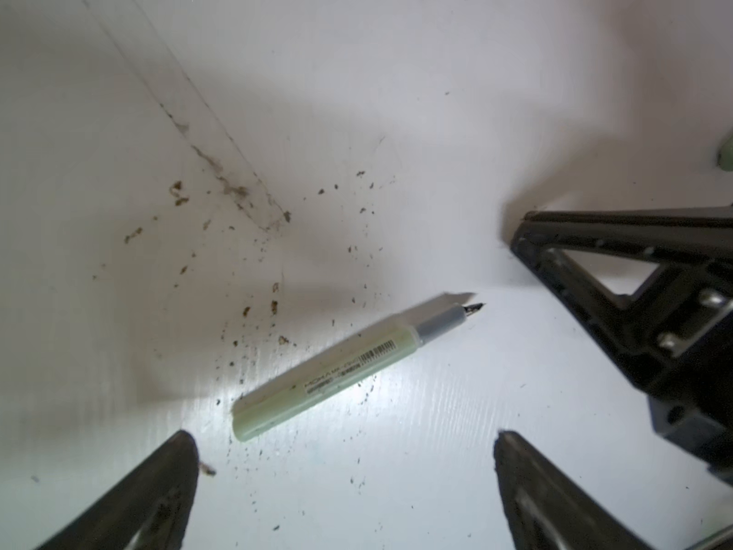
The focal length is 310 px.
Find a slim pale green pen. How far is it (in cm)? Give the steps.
Location: (390, 346)
Endpoints: (233, 428), (465, 305)
Size in the image = sqrt((465 - 233)^2 + (428 - 305)^2) = 263 px
Real size: about 11.4 cm
Depth = focal length * real size / size in the image = 310 * 11.4 / 263 = 13.4 cm
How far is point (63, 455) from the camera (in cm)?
10.1
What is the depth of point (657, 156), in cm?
19.1
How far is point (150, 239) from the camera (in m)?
0.10
